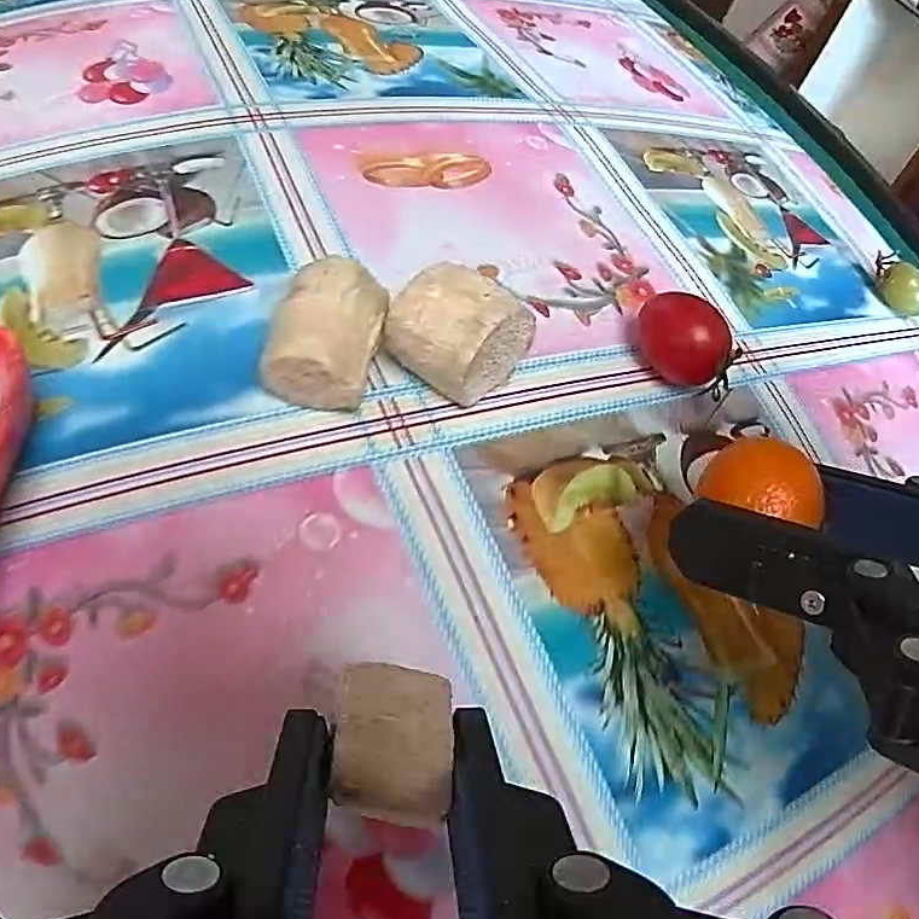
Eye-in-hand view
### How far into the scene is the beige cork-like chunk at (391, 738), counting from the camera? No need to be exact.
11 cm

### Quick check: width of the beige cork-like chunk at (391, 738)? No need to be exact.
2 cm

